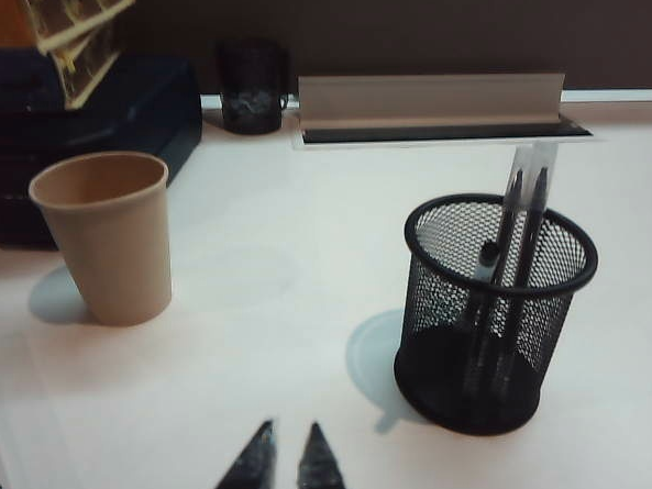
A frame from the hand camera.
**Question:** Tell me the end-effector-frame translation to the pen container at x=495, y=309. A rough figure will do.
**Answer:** right 8 centimetres, down 5 centimetres and forward 11 centimetres

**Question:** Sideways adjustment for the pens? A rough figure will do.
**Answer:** right 11 centimetres

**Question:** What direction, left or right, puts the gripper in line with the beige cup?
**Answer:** left

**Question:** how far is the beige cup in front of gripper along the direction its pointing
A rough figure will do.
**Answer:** 18 centimetres

